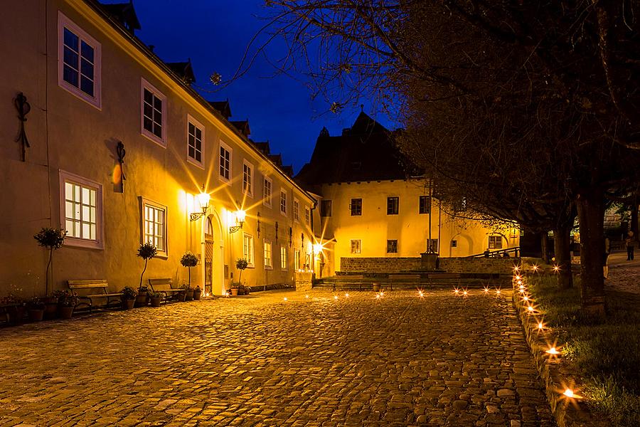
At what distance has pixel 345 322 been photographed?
963 centimetres

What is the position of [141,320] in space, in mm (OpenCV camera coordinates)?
(-3459, 2078, 9688)

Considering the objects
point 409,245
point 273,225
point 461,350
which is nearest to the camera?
point 461,350

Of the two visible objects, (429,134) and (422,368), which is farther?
(429,134)

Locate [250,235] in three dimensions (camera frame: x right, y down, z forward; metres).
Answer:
(-3.09, 0.97, 22.27)

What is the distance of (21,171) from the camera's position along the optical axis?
910 cm

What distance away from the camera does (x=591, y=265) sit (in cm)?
796

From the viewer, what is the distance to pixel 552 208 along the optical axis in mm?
12516

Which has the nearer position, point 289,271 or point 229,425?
point 229,425

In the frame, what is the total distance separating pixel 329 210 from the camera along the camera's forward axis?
4150 cm

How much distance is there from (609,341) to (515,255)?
31.9 metres

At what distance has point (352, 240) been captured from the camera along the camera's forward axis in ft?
134

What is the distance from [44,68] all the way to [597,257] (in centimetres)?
1058

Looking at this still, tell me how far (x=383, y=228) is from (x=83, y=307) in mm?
30883

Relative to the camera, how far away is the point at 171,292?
14.1m

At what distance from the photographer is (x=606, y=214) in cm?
6062

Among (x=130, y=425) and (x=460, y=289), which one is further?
(x=460, y=289)

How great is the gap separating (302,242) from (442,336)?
1038 inches

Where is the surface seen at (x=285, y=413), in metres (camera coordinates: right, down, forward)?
(-0.28, 1.62, 4.06)

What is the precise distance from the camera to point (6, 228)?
8.77 metres

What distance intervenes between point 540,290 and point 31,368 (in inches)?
442

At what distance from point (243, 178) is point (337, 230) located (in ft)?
65.7

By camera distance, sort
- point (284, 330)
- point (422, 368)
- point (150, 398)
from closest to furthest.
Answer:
point (150, 398), point (422, 368), point (284, 330)
